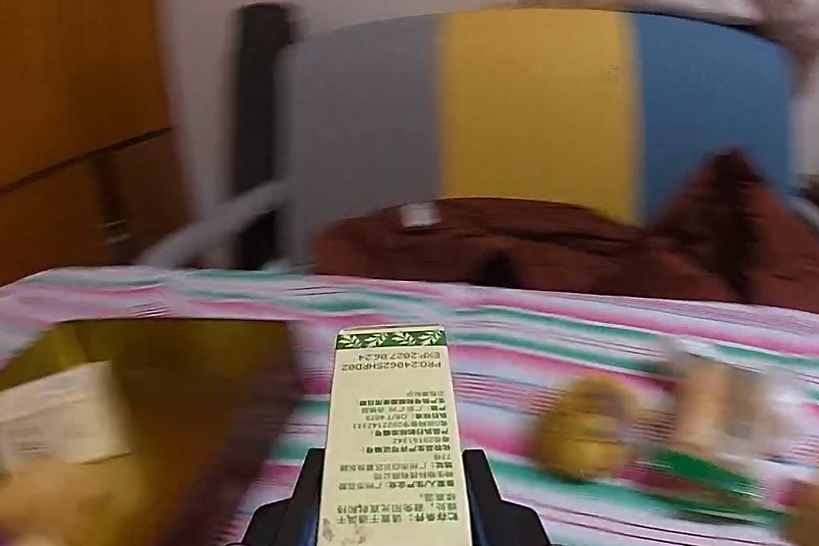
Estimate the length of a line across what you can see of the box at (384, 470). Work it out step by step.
True size ≈ 2.9 cm
Endpoints: (323, 472), (461, 469)
Size in pixels = √((461 - 323)² + (472 - 469)²) = 138 px
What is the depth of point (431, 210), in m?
0.938
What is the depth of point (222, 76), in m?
1.269
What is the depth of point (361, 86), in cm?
95.8
